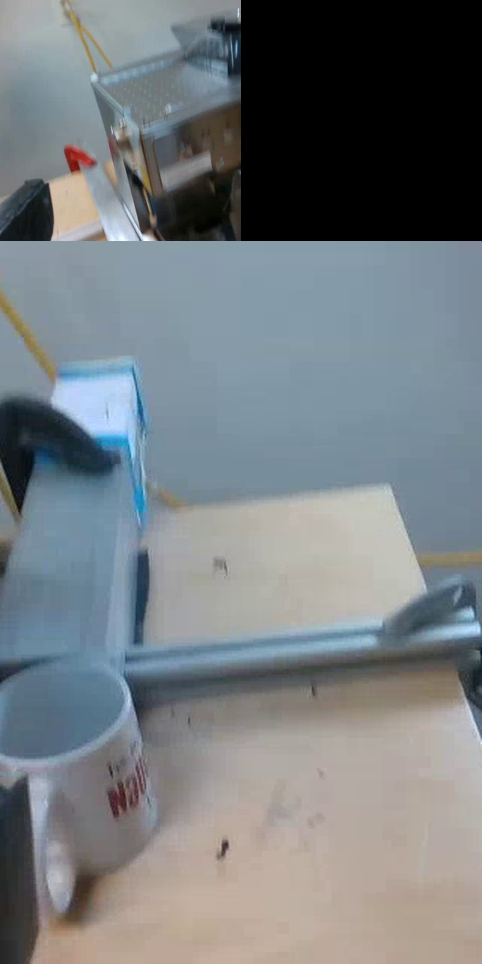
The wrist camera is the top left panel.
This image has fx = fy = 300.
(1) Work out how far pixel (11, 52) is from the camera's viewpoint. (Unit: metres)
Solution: Approx. 1.106 m.
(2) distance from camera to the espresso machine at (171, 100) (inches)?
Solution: Approx. 16.1 in.
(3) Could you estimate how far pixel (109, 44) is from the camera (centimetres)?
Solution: Approx. 121.5 cm.
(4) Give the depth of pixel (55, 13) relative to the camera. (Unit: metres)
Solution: Approx. 1.101 m.
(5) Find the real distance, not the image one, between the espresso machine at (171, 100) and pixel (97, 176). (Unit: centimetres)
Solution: Approx. 38.5 cm.
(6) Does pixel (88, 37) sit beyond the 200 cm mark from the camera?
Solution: No.
